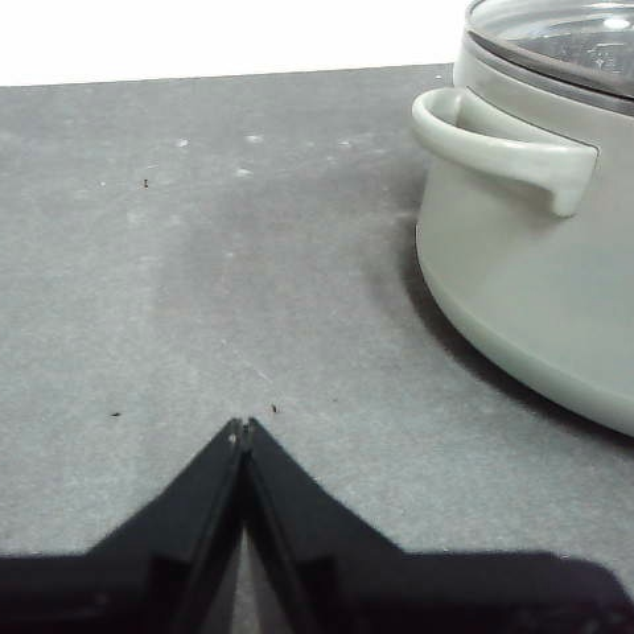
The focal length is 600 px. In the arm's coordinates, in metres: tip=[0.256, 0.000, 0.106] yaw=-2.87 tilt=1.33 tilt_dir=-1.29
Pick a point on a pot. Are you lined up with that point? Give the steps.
Pot: at (536, 223)
Where the gripper would land, going straight down: below the image
Offset right in the image ≈ 0.107 m
Offset up in the image ≈ 0.107 m
Image right, in the arm's axes = (cos(yaw), sin(yaw)) = (cos(-2.87), sin(-2.87)) = (-0.963, -0.268)
Image up, in the arm's axes = (-sin(yaw), cos(yaw)) = (0.268, -0.963)
Move = offset right · image right + offset up · image up = 0.107 · (-0.963, -0.268) + 0.107 · (0.268, -0.963) = (-0.074, -0.132) m
New position = tip + move = (0.256, 0.000) + (-0.074, -0.132) = (0.182, -0.132) m
Distance to move = √((-0.074)² + (-0.132)²) = 0.151 m
Lined up (within 0.02 m)? 0.151 ≥ 0.02, so no
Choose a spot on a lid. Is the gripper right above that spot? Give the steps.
Lid: at (606, 53)
Where the gripper would land, going straight down: below the image
Offset right in the image ≈ 0.196 m
Offset up in the image ≈ 0.254 m
Image right, in the arm's axes = (cos(yaw), sin(yaw)) = (cos(-2.87), sin(-2.87)) = (-0.963, -0.268)
Image up, in the arm's axes = (-sin(yaw), cos(yaw)) = (0.268, -0.963)
Move = offset right · image right + offset up · image up = 0.196 · (-0.963, -0.268) + 0.254 · (0.268, -0.963) = (-0.121, -0.297) m
New position = tip + move = (0.256, 0.000) + (-0.121, -0.297) = (0.135, -0.297) m
Distance to move = √((-0.121)² + (-0.297)²) = 0.321 m
Lined up (within 0.02 m)? 0.321 ≥ 0.02, so no
